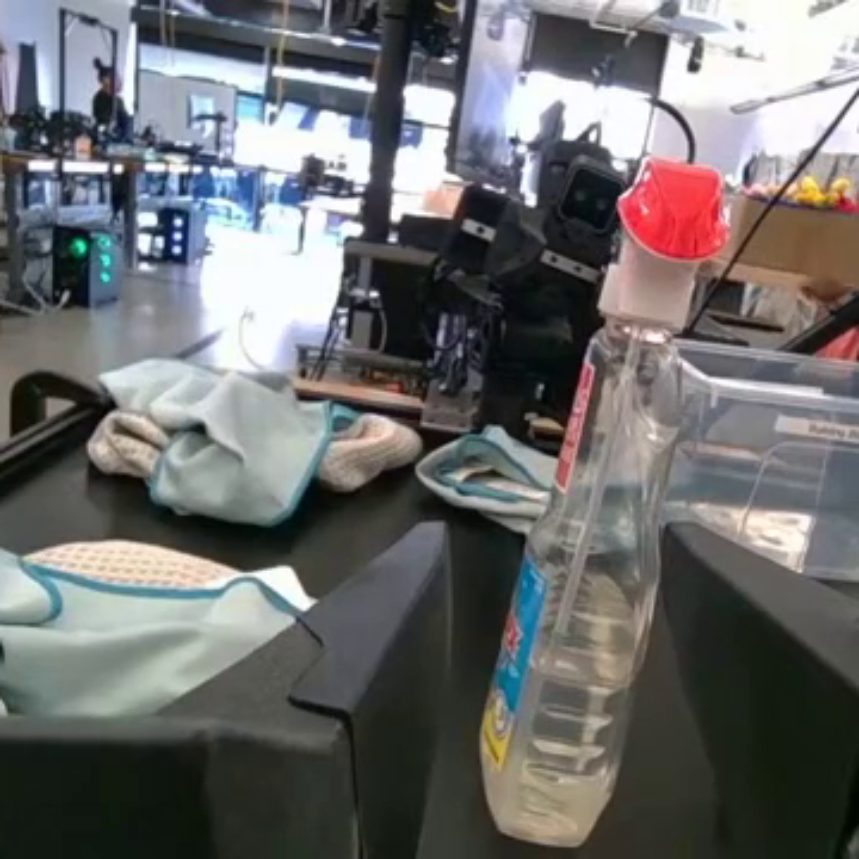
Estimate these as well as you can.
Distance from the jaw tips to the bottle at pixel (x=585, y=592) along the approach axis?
about 144 millimeters
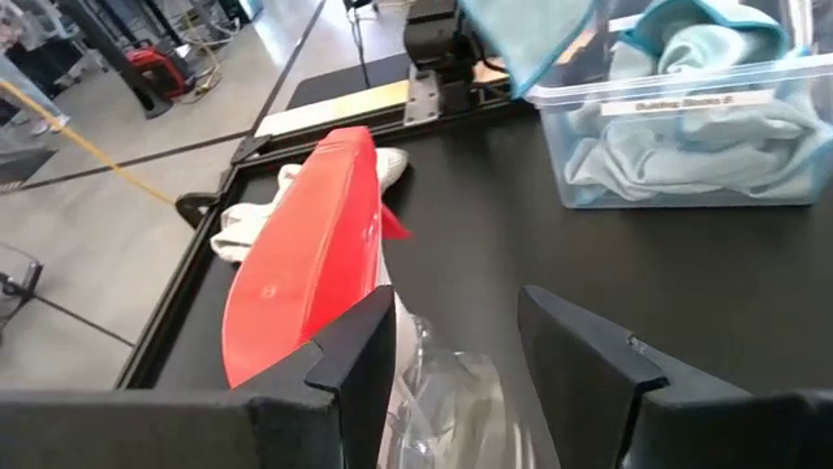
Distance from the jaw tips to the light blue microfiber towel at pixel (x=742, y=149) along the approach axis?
about 242 millimeters
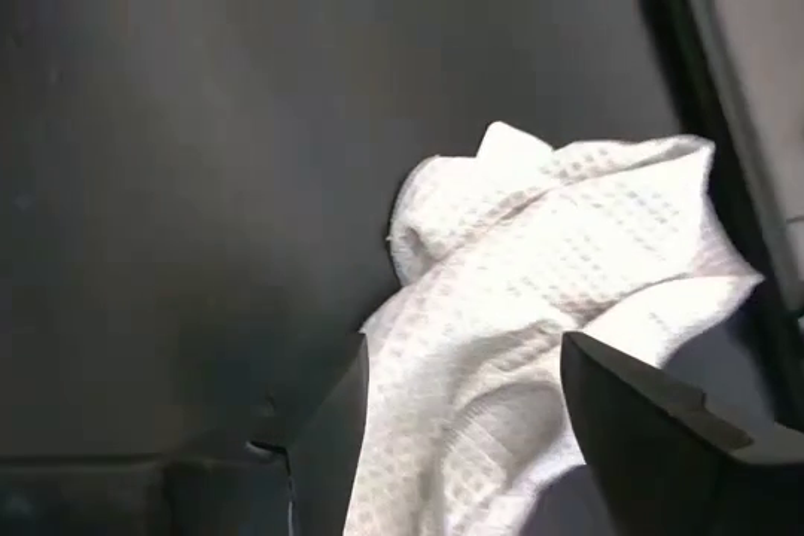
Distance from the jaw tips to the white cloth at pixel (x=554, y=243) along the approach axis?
about 96 millimeters
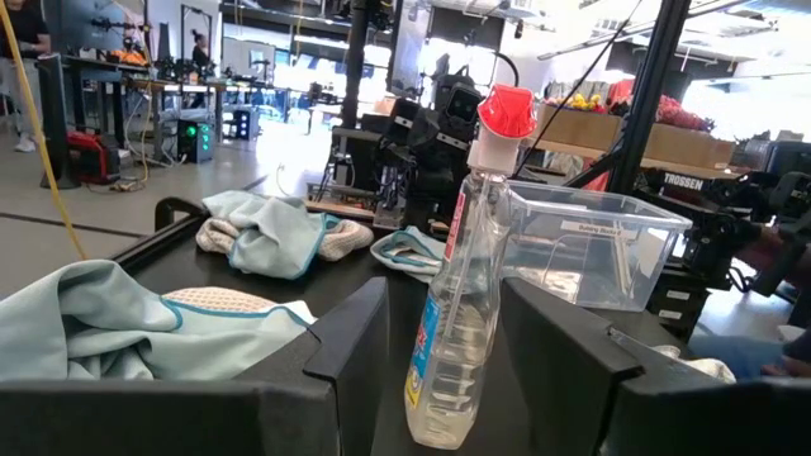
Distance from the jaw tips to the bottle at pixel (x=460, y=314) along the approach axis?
about 144 millimeters
